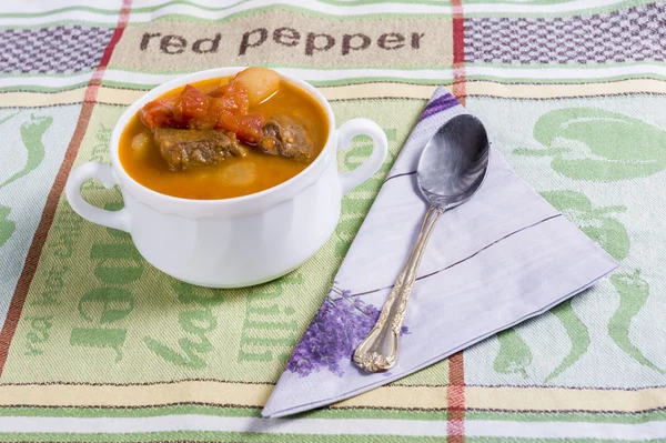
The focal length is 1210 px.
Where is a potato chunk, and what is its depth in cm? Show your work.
Pixel: (259, 83)
Opposite edges: (234, 78), (279, 88)
Size in pixels = √((279 - 234)² + (88 - 78)²) = 46 px
True size ≈ 2.1 cm
Depth = focal length · true size / size in pixels = 1210 · 2.1 / 46 = 55.2 cm
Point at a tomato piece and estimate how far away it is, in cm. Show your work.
Pixel: (243, 126)
Opposite edges: (218, 120), (260, 130)
Size in pixels = √((260 - 218)² + (130 - 120)²) = 43 px
True size ≈ 1.9 cm
Depth = focal length · true size / size in pixels = 1210 · 1.9 / 43 = 53.5 cm
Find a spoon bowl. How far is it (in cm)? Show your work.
Pixel: (454, 162)
Opposite edges: (435, 205), (473, 117)
Size in pixels = √((473 - 435)² + (205 - 117)²) = 96 px
True size ≈ 4.8 cm
Depth = focal length · true size / size in pixels = 1210 · 4.8 / 96 = 60.5 cm
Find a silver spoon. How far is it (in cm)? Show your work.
Pixel: (443, 192)
Opposite edges: (370, 370), (472, 117)
Size in pixels = √((472 - 370)² + (370 - 117)²) = 273 px
True size ≈ 13.4 cm
Depth = focal length · true size / size in pixels = 1210 · 13.4 / 273 = 59.4 cm
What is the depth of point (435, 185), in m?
0.592
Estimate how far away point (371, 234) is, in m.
0.574
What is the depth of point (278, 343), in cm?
53.3
